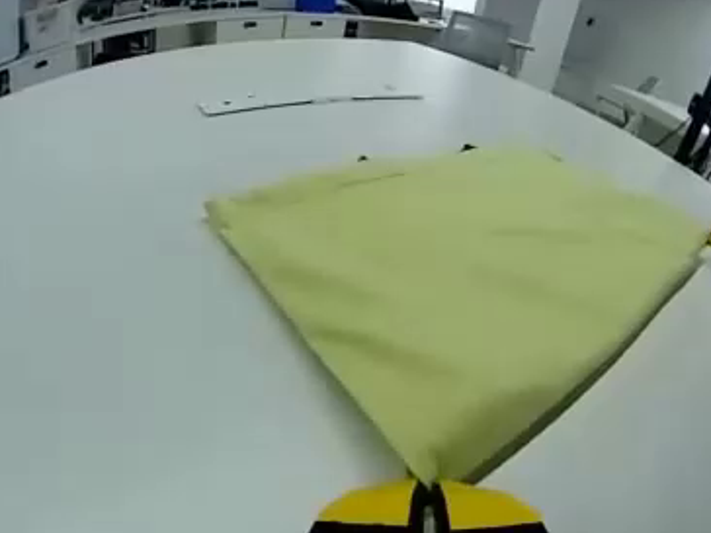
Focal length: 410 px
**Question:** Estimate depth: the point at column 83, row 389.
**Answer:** 13.6 centimetres

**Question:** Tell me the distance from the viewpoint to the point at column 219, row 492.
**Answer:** 11.3 centimetres

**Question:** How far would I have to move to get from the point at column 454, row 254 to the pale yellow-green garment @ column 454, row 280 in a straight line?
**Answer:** 2.3 centimetres

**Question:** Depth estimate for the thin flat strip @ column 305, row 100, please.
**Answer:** 44.9 centimetres

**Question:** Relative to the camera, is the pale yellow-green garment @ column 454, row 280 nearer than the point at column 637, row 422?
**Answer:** nope

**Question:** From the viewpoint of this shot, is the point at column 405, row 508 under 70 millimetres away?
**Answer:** nope

